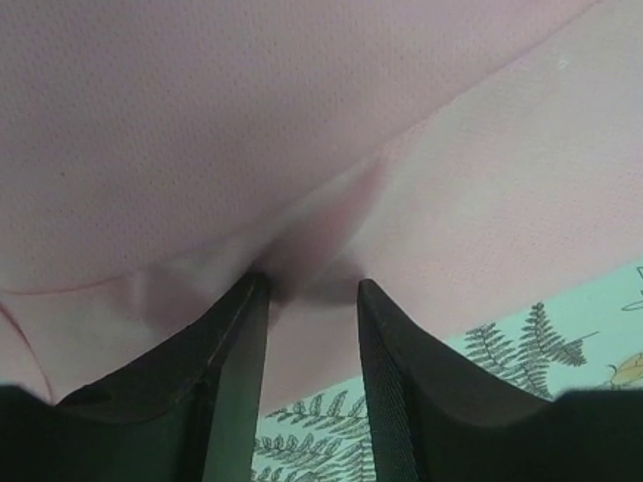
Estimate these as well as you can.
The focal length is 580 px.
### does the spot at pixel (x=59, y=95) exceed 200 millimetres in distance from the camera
No.

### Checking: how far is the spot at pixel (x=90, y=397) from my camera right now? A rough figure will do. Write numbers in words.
Seventy-three millimetres.

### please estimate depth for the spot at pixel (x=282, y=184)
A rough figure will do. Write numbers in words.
One hundred thirty-three millimetres.

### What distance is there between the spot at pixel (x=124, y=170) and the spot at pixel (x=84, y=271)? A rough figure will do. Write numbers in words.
Thirty millimetres.

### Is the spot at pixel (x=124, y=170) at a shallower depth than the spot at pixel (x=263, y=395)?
Yes.

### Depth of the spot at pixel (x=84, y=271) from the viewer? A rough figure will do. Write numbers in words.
One hundred thirty-seven millimetres.

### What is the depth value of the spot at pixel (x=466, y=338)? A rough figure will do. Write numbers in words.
One hundred eighty-three millimetres.

